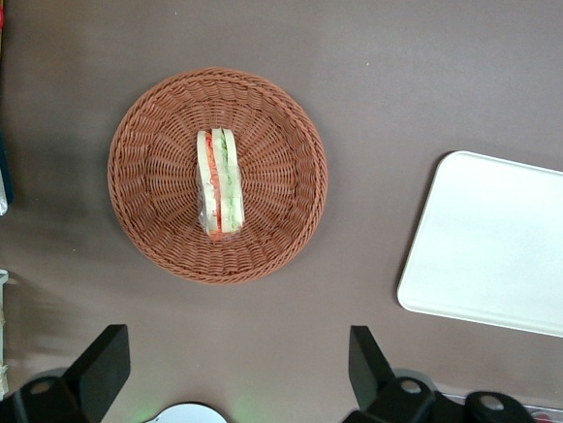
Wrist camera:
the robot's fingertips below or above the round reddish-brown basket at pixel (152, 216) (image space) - Below
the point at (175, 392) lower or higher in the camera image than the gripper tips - Lower
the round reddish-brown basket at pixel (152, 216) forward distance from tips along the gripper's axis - 0.39 m
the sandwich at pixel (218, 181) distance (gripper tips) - 0.32 m
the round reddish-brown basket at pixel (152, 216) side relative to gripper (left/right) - Left
